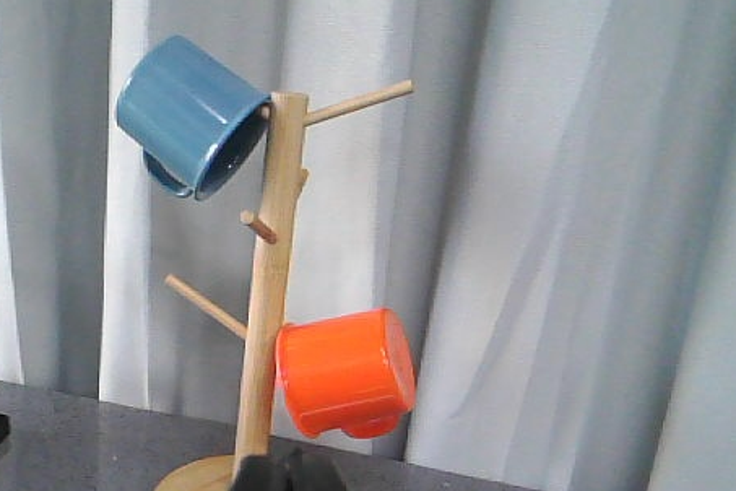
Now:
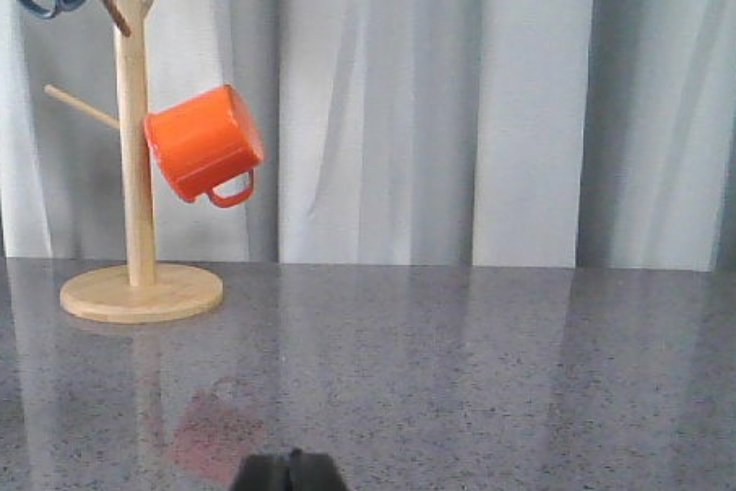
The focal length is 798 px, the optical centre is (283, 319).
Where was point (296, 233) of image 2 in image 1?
[433, 434]
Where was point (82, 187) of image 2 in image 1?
[192, 334]
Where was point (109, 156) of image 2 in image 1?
[228, 305]
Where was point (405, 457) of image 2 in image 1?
out of view
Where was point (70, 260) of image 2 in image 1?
[168, 418]
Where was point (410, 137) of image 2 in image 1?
[594, 355]
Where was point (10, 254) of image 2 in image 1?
[104, 398]
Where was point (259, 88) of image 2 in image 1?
[415, 265]
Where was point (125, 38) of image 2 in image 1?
[269, 245]
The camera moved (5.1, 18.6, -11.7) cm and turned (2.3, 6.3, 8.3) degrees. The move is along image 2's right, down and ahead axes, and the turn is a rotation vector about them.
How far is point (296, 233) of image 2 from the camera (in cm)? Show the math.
Match in image 1: (433, 434)
Lens distortion: small
Without the rotation = (433, 434) rotated by (-2.3, -6.3, -8.3) degrees = (362, 448)
Disparity in y = 448 − 233 = 215 px
Pixels from centre = 448 − 319 = 129 px
Depth = (focal length × move down − pixels from centre × move ahead) / disparity = (798 × 18.6 − 129 × (-11.7)) / 215 = (14842.8 − (-1509.3)) / 215 = 16352.1 / 215 = 76.1 cm
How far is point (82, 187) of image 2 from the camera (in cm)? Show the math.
Match in image 1: (192, 334)
Lens distortion: small
Without the rotation = (192, 334) rotated by (-2.3, -6.3, -8.3) degrees = (107, 386)
Disparity in y = 386 − 187 = 199 px
Pixels from centre = 386 − 319 = 67 px
Depth = (focal length × move down − pixels from centre × move ahead) / disparity = (798 × 18.6 − 67 × (-11.7)) / 199 = (14842.8 − (-783.9)) / 199 = 15626.7 / 199 = 78.5 cm
